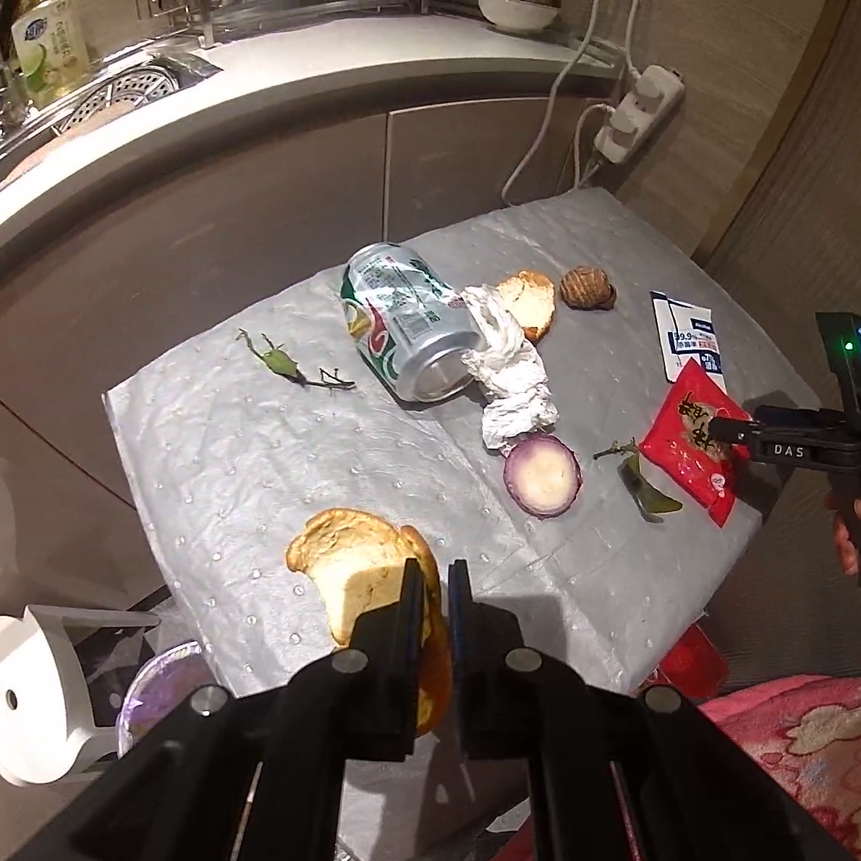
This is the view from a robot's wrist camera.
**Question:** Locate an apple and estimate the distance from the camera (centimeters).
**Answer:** I don't see the apple anywhere in the frame.

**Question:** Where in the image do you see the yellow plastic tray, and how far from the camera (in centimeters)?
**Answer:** I'd need a view that shows the yellow plastic tray, and this one doesn't.

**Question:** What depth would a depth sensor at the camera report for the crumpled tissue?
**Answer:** Looks like 27.0 cm.

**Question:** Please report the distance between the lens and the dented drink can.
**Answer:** Looks like 25.9 cm.

